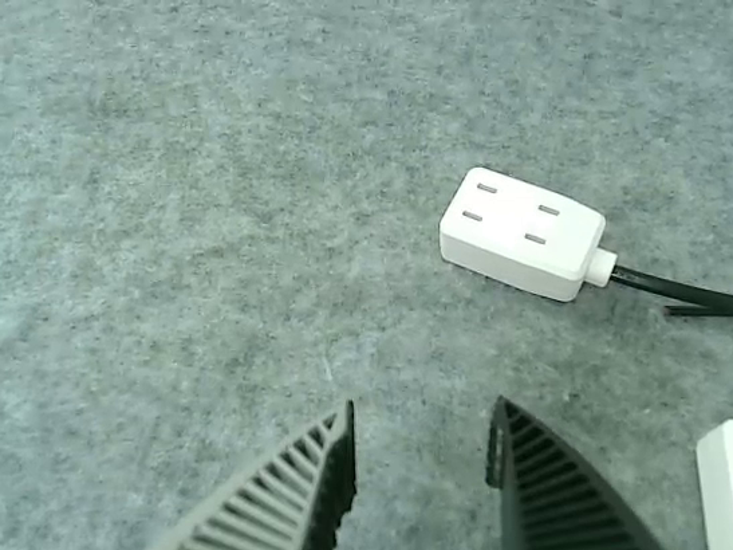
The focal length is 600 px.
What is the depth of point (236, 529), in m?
0.089
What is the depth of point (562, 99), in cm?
25.1
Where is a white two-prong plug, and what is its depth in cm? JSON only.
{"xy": [513, 231], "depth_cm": 19.3}
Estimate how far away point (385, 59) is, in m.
0.260
